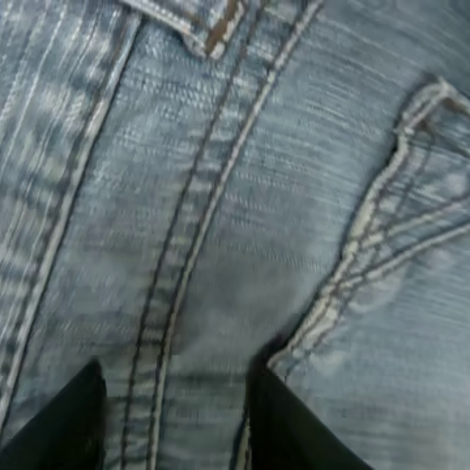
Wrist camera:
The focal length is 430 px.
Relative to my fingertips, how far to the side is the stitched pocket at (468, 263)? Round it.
9 centimeters right.
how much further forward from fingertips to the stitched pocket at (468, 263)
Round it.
4 centimeters along the approach axis.
